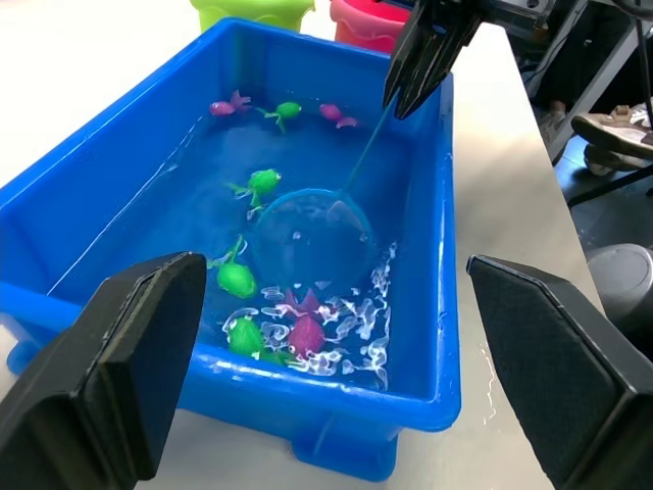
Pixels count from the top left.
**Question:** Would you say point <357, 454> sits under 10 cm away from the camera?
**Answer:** no

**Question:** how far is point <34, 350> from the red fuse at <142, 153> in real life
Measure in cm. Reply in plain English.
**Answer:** I'd need a view that shows the red fuse, and this one doesn't.

